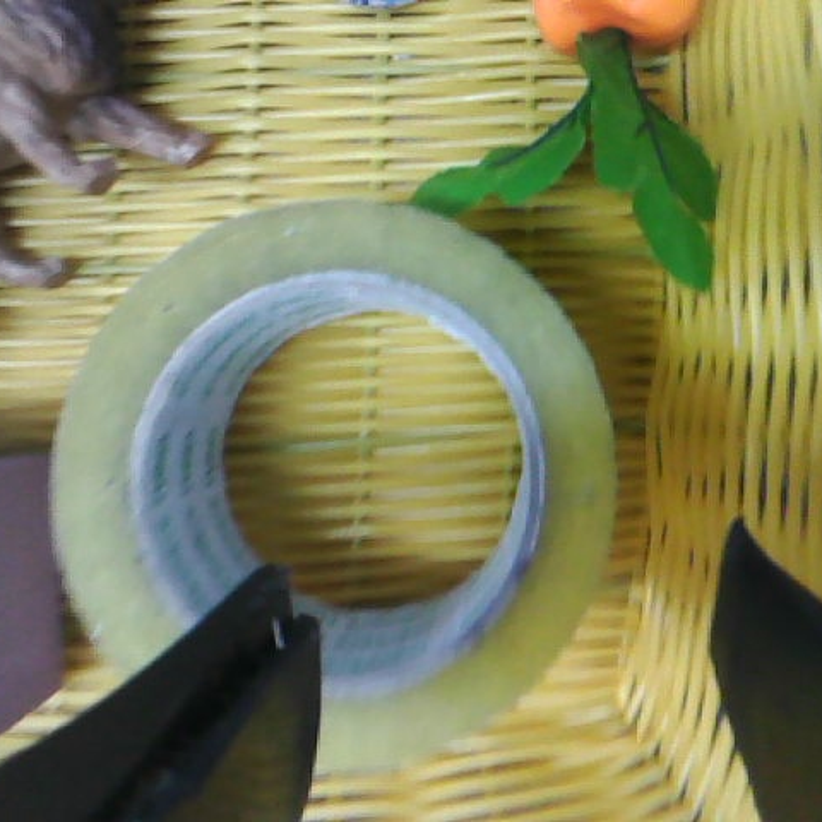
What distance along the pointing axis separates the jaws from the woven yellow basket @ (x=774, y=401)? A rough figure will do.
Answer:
0.07m
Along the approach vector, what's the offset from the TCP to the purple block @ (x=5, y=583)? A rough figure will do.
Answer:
0.07m
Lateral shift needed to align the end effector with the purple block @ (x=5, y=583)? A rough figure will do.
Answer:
0.12m to the left
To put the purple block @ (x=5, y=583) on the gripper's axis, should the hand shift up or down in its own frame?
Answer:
down
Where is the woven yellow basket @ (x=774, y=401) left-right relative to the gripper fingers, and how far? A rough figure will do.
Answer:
0.05m to the right
